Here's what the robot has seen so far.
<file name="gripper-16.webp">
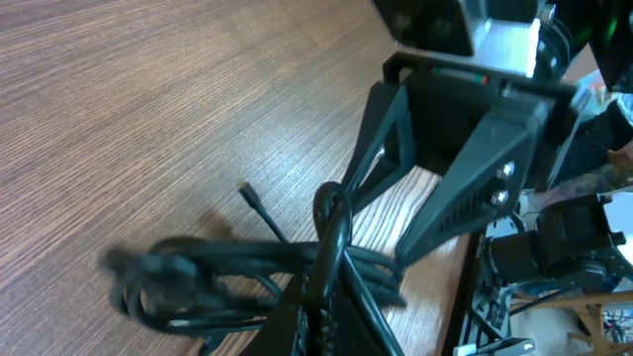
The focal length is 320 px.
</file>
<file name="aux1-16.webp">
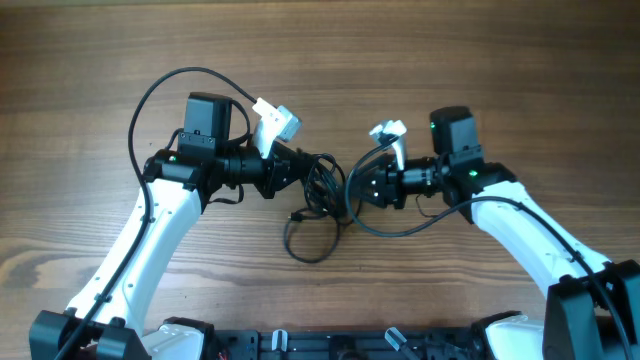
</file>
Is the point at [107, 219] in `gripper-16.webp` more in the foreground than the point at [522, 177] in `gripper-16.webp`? Nope
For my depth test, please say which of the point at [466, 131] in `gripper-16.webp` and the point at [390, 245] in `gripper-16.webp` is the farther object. point at [390, 245] in `gripper-16.webp`
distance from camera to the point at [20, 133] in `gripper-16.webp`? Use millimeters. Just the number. 225
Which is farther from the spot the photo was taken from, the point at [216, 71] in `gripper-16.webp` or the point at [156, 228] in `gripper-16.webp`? point at [216, 71] in `gripper-16.webp`
